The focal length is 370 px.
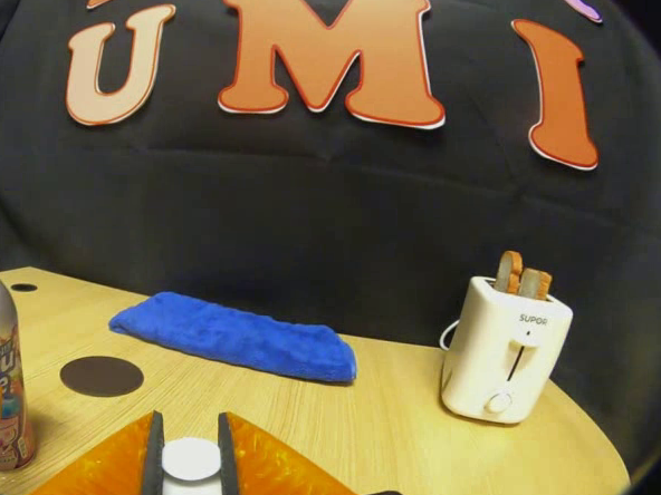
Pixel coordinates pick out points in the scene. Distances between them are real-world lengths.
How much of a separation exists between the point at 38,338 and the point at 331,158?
1.735ft

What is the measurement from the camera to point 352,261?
0.578m

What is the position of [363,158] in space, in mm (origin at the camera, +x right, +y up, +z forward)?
(58, 151, 539)

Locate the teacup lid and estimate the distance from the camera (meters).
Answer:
(192, 463), 0.100 meters

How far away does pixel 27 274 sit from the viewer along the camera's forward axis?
57.7 centimetres

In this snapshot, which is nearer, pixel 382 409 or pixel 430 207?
pixel 382 409

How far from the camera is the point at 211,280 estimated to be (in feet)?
1.961

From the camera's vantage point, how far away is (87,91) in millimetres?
541

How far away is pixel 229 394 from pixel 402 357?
1.017 feet

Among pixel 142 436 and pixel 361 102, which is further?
pixel 361 102

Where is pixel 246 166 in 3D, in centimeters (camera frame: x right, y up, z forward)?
(-13.1, 15.0, 55.7)

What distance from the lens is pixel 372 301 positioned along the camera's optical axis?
595 mm

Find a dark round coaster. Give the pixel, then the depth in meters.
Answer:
(102,376), 0.316 meters

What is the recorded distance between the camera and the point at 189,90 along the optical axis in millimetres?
538

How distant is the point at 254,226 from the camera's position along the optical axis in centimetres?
57.6

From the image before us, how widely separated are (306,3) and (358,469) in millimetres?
736

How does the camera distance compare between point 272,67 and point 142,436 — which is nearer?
point 142,436

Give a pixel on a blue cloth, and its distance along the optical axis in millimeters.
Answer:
(239, 337), 479 millimeters

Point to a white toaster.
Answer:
(501, 353)

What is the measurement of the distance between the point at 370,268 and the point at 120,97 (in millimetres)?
578

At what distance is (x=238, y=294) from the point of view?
60.1 centimetres
